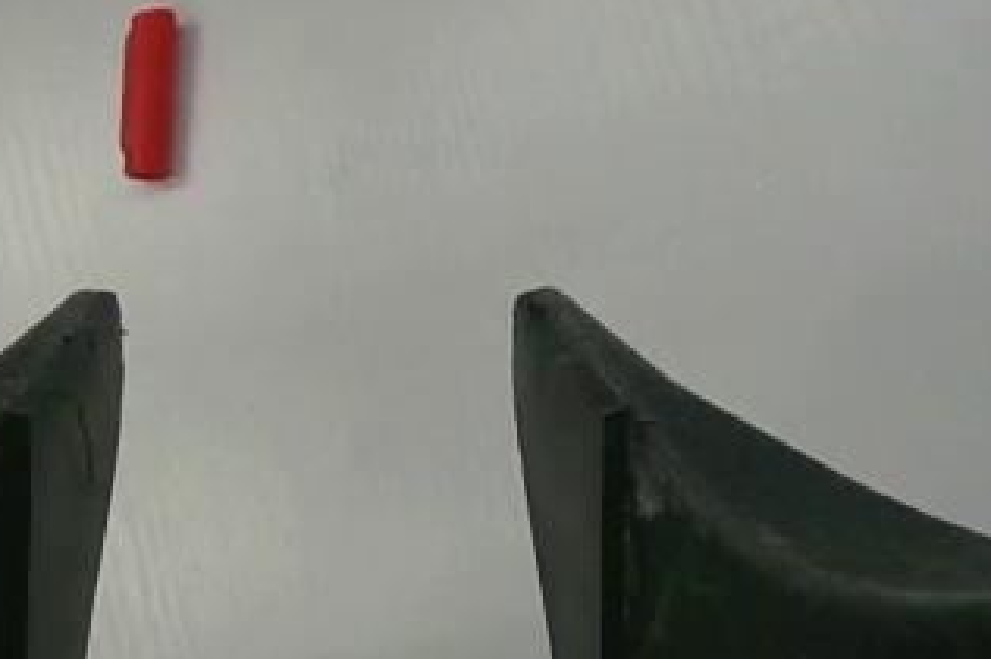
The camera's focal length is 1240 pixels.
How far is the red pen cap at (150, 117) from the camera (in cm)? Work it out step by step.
True size: about 4.2 cm
Edges: (150, 10), (150, 180)
Apparent size = 180 - 10 = 170 px
Distance = focal length * true size / apparent size = 1240 * 4.2 / 170 = 30.6 cm
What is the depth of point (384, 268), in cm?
28.6
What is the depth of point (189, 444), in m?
0.29
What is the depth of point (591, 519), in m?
0.10
